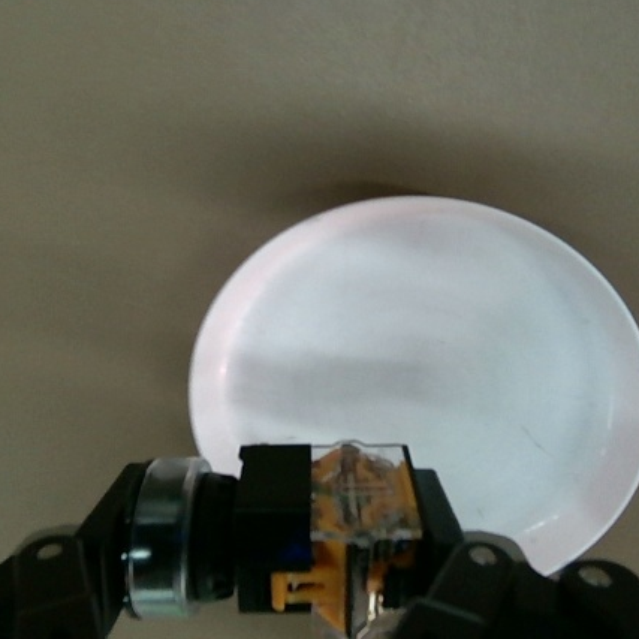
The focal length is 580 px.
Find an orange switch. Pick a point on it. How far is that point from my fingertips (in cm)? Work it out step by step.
Where the fingertips would meet: pixel (285, 493), depth ≈ 16.4 cm
Orange switch: pixel (323, 526), depth ≈ 11.9 cm
Forward = object depth - fingertip depth = 11.9 - 16.4 = -4.5 cm
Right of the fingertips ≈ 1.1 cm
Down from the fingertips ≈ -0.9 cm
Total distance = √(forward² + right² + down²) = √((-4.5)² + 1.1² + (-0.9)²) = 4.7 cm
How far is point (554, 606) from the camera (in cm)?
10.3
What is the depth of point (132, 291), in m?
0.258
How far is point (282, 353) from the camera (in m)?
0.253
